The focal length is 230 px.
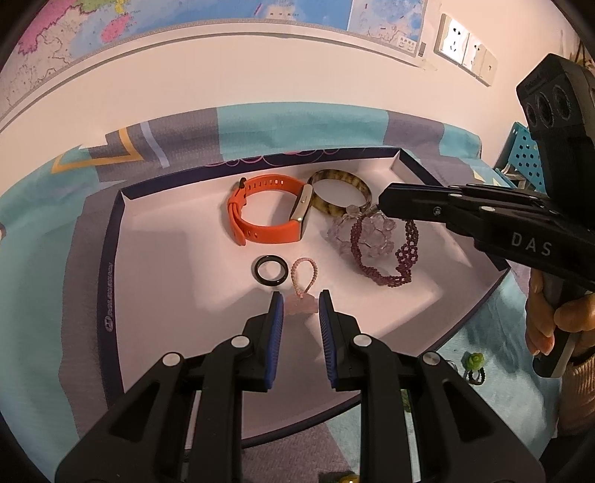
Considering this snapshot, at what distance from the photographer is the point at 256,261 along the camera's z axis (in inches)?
6.21

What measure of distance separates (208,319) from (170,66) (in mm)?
266

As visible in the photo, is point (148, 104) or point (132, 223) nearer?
point (132, 223)

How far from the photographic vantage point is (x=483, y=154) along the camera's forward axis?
50.9cm

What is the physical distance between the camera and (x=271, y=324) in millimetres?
89

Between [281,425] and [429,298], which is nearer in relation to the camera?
[281,425]

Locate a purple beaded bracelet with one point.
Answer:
(386, 255)

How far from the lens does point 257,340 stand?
0.263 feet

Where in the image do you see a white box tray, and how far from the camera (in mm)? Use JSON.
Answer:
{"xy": [156, 261], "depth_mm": 146}

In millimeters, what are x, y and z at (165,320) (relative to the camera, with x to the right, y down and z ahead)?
(-84, 50, 121)

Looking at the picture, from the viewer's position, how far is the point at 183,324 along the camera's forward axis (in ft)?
0.400

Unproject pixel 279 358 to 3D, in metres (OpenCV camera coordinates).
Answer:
(-0.011, 0.067, 0.118)

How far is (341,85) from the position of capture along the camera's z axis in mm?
265

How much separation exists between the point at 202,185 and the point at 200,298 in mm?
100

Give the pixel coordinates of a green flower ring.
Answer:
(473,366)

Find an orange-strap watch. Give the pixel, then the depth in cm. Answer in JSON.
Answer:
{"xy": [260, 208], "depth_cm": 18.9}

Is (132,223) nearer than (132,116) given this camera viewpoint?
Yes

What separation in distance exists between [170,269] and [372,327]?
14.4cm

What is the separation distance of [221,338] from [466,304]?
0.628ft

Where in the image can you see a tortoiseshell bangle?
(338,190)

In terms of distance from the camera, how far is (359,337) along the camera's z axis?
3.07 inches

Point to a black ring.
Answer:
(272, 271)

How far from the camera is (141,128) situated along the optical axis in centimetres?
20.0
